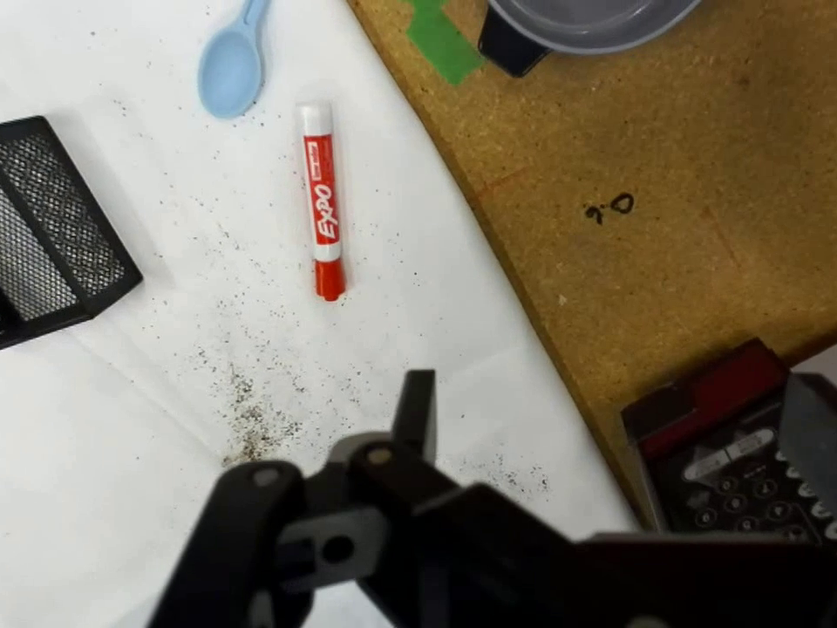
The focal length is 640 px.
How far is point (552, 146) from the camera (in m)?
0.38
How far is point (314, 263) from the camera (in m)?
0.41
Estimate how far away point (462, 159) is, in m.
0.38
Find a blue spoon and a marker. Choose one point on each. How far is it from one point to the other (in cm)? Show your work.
Blue spoon: at (233, 55), depth ≈ 35.3 cm
Marker: at (317, 110), depth ≈ 35.6 cm
Difference in the image plane ≈ 5.4 cm
Depth difference = 35.6 - 35.3 = 0.3 cm
Straight-line distance = √(difference in the image plane² + depth difference²) = √(5.4² + 0.3²) = 5.4 cm
